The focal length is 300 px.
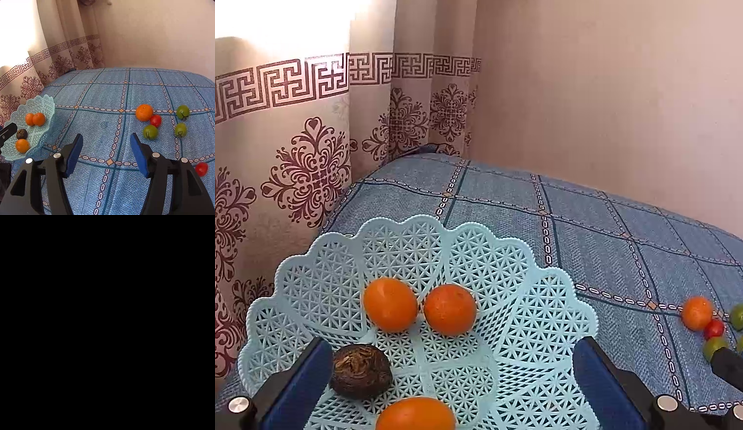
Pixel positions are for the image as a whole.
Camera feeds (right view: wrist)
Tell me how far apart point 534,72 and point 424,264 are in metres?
0.96

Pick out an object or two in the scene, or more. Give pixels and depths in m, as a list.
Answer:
- dark brown fruit [360, 370]: 0.148 m
- pale-blue lattice basket [503, 279]: 0.235 m

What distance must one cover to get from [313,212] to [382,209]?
8.9cm

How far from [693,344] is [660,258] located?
13.9cm

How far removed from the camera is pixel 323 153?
0.31 metres

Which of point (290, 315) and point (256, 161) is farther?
point (256, 161)

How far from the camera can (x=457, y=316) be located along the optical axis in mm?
196

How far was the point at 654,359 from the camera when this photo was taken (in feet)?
0.72

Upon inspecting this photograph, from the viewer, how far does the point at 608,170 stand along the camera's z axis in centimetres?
110.0

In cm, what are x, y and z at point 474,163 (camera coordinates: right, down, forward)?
(-0.8, -9.2, 53.3)

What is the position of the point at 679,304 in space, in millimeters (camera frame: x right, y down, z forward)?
(239, 94, 288)

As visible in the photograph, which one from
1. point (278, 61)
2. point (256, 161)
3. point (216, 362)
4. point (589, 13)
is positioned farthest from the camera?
point (589, 13)

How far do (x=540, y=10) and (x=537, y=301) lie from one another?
1.04 m

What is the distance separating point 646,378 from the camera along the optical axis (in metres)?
0.20

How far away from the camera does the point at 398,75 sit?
50.5 cm

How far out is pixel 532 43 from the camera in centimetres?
93.7

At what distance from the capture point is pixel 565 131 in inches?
41.95

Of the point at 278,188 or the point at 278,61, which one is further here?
the point at 278,188
